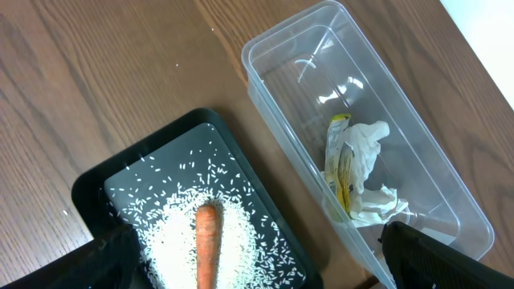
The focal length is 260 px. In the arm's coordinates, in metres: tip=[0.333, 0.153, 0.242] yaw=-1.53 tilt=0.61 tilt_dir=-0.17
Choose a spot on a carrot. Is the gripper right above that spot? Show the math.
Carrot: at (207, 229)
Where the gripper would land: (229, 197)
Offset right in the picture ≈ -0.026 m
Offset up in the picture ≈ -0.037 m
Picture right, in the arm's axes = (cos(yaw), sin(yaw)) = (cos(-1.53), sin(-1.53)) = (0.041, -0.999)
Picture up, in the arm's axes = (-sin(yaw), cos(yaw)) = (0.999, 0.041)
Move = offset right * picture right + offset up * picture up = -0.026 * (0.041, -0.999) + (-0.037) * (0.999, 0.041) = (-0.038, 0.024) m
Goal = tip + move = (0.333, 0.153) + (-0.038, 0.024) = (0.295, 0.177) m
Distance to move = sqrt((-0.038)^2 + 0.024^2) = 0.045 m
Lined up (within 0.02 m)? 0.045 >= 0.02, so no
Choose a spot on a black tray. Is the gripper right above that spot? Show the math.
Black tray: at (93, 201)
Where the gripper would land: (229, 197)
Offset right in the picture ≈ -0.165 m
Offset up in the picture ≈ -0.005 m
Picture right, in the arm's axes = (cos(yaw), sin(yaw)) = (cos(-1.53), sin(-1.53)) = (0.041, -0.999)
Picture up, in the arm's axes = (-sin(yaw), cos(yaw)) = (0.999, 0.041)
Move = offset right * picture right + offset up * picture up = -0.165 * (0.041, -0.999) + (-0.005) * (0.999, 0.041) = (-0.012, 0.165) m
Goal = tip + move = (0.333, 0.153) + (-0.012, 0.165) = (0.321, 0.318) m
Distance to move = sqrt((-0.012)^2 + 0.165^2) = 0.165 m
Lined up (within 0.02 m)? 0.165 >= 0.02, so no
